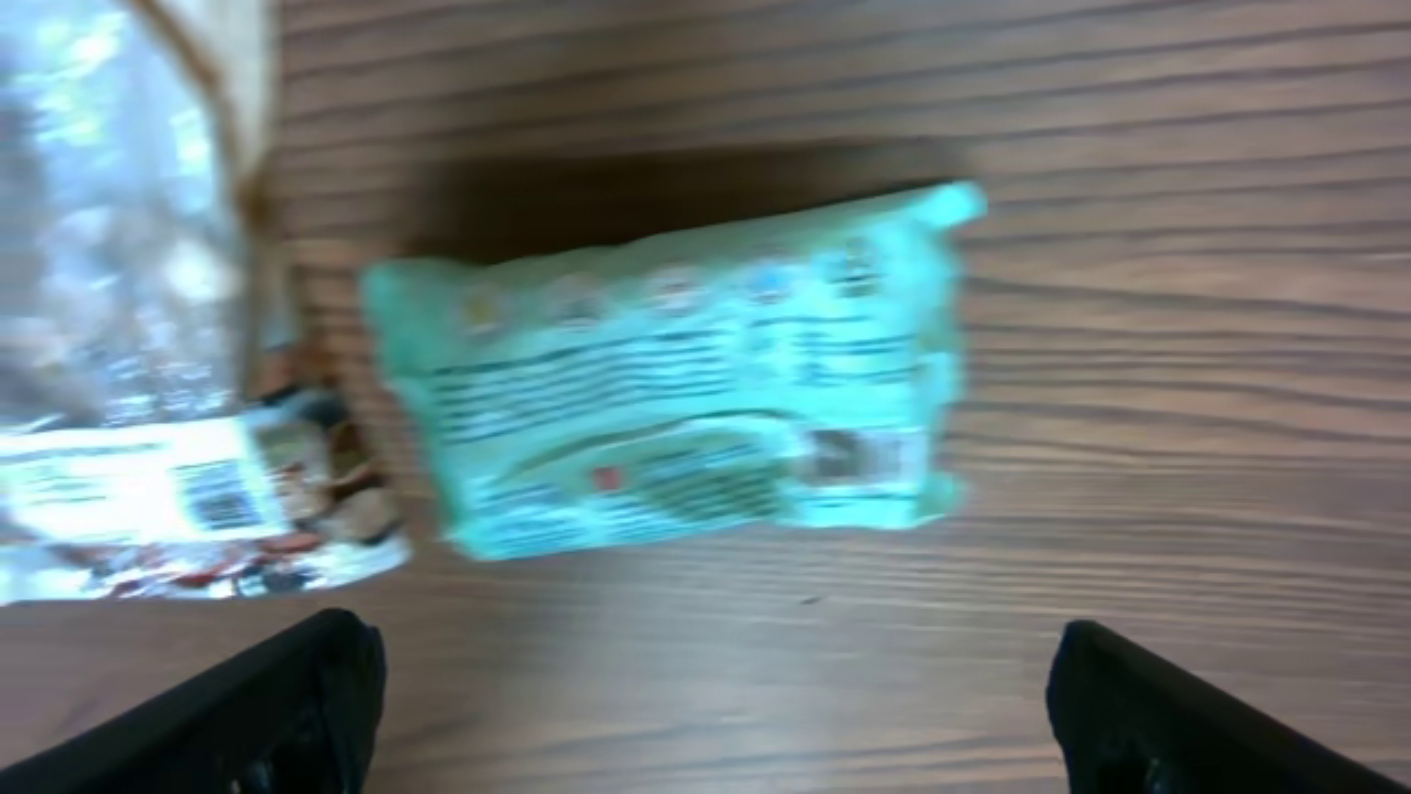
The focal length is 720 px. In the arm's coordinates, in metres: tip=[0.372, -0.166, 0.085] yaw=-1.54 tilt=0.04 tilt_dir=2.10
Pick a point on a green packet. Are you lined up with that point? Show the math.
Green packet: at (684, 384)
Where the gripper would land: (717, 409)
Gap right in the picture: about -0.007 m
Gap up in the picture: about 0.006 m
Picture right, in the arm's axes = (cos(yaw), sin(yaw)) = (cos(-1.54), sin(-1.54)) = (0.031, -1.000)
Picture up, in the arm's axes = (-sin(yaw), cos(yaw)) = (1.000, 0.031)
Move = gap right * picture right + gap up * picture up = -0.007 * (0.031, -1.000) + 0.006 * (1.000, 0.031) = (0.006, 0.007) m
Target = tip + move = (0.372, -0.166) + (0.006, 0.007) = (0.378, -0.159) m
Distance to move = sqrt(0.006^2 + 0.007^2) = 0.009 m
Lined up (within 0.02 m)? 0.009 < 0.02, so yes
